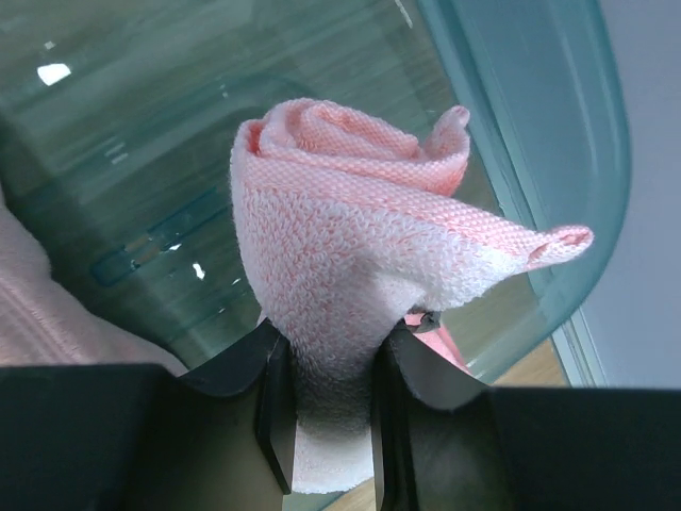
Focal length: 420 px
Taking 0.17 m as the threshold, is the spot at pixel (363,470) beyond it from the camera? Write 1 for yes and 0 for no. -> 0
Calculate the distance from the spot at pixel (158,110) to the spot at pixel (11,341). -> 0.120 m
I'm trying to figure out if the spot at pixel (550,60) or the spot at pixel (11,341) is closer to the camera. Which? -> the spot at pixel (11,341)
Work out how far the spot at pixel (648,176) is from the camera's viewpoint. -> 0.219 m
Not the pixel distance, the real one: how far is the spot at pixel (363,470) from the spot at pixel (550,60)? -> 0.231 m
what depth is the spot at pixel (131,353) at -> 0.185 m
